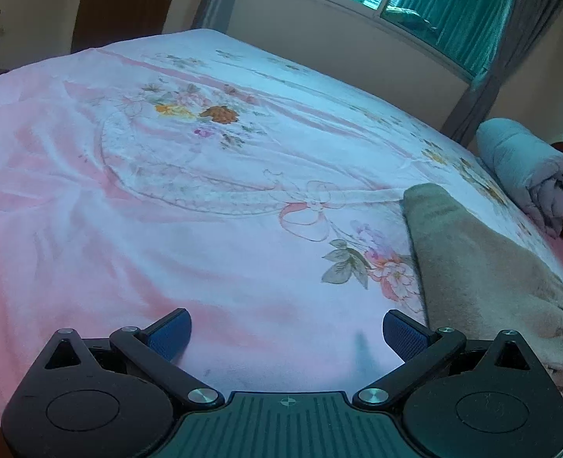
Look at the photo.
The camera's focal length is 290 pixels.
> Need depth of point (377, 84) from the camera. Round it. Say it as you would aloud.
One hundred sixty centimetres
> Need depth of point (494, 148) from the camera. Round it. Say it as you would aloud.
One hundred five centimetres
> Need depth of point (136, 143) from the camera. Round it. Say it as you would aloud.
Twenty-nine centimetres
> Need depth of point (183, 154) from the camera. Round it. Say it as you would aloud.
Thirty centimetres
